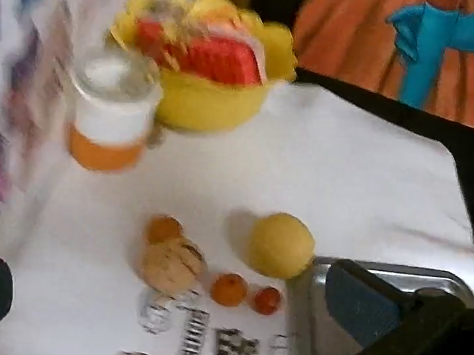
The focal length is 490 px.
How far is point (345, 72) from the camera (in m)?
0.892
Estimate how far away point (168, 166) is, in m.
0.517
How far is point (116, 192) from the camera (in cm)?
47.3
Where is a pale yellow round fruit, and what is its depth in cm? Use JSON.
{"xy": [280, 245], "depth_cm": 40.2}
